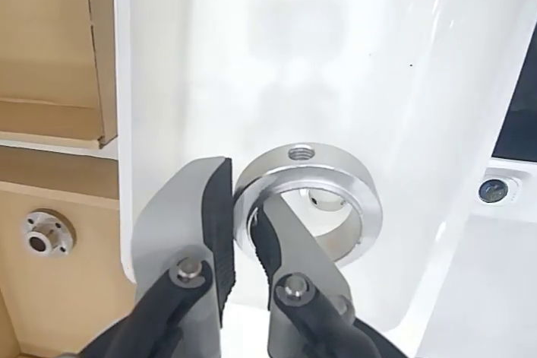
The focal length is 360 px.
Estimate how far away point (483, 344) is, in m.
1.125
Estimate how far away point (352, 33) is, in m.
0.254
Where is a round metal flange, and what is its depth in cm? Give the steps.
Location: (47, 232)
Endpoints: (22, 233), (74, 233)
Size in pixels = 74 - 22 = 52 px
Physical size: about 4.9 cm
Distance = focal length * physical size / size in pixels = 360 * 4.9 / 52 = 33.9 cm
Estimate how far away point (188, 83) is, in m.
0.287
